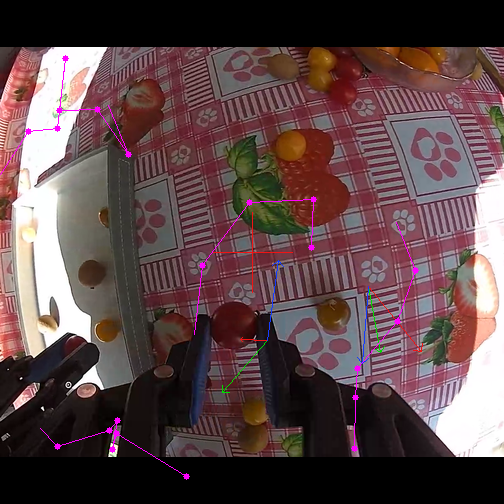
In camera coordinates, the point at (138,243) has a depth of 21.0 cm.
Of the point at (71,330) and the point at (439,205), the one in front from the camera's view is the point at (439,205).
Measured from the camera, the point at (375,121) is 16.4 cm away.
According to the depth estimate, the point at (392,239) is 16.2 cm from the camera.
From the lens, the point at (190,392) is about 6.8 cm away.
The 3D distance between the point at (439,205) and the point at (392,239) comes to 5.0 cm.
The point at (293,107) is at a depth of 18.0 cm.
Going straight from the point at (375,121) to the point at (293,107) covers 6.6 cm.
